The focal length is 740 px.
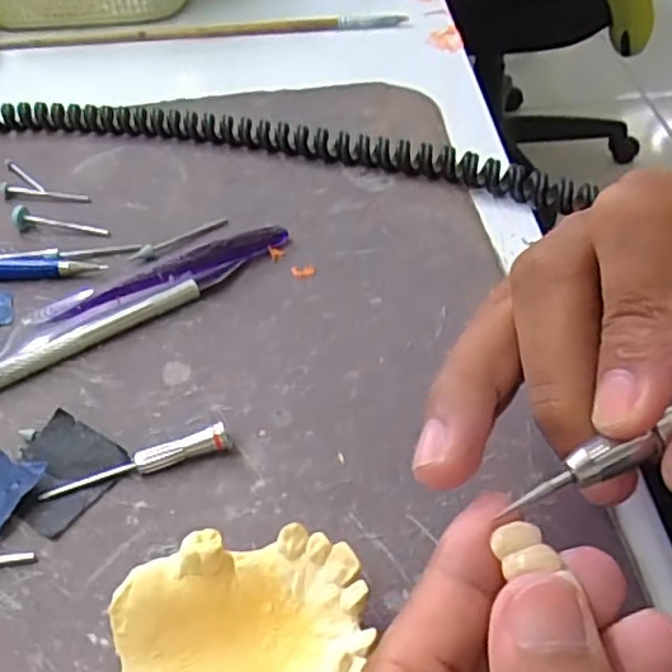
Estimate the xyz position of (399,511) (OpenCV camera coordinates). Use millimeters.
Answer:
(17, 50, 213)

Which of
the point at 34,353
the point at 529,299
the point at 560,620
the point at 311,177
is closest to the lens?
the point at 560,620

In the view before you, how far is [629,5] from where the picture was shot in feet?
4.405

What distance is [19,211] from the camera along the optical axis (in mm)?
318

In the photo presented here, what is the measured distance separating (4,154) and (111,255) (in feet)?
0.414

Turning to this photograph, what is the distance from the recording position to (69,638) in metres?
0.186

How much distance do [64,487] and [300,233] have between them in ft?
0.475

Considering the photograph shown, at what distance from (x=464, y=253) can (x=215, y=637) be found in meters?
0.178

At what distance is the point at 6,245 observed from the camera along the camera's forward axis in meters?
0.313

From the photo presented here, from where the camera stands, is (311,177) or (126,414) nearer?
(126,414)

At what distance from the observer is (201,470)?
0.223 m

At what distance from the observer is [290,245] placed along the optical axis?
0.995 feet

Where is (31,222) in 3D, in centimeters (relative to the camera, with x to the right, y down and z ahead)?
(-13.8, -5.1, 32.1)

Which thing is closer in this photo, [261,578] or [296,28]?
[261,578]

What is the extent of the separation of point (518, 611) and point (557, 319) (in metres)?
0.060

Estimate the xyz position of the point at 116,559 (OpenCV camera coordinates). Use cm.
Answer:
(-6.2, 6.3, 20.1)

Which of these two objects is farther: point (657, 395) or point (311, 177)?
point (311, 177)

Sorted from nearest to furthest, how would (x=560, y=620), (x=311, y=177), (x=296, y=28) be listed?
(x=560, y=620), (x=311, y=177), (x=296, y=28)

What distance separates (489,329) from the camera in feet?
0.565

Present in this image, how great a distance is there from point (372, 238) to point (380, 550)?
14.5cm

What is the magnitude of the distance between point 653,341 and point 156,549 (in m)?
0.137

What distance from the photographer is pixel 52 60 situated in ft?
1.600

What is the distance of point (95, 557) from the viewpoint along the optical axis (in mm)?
201
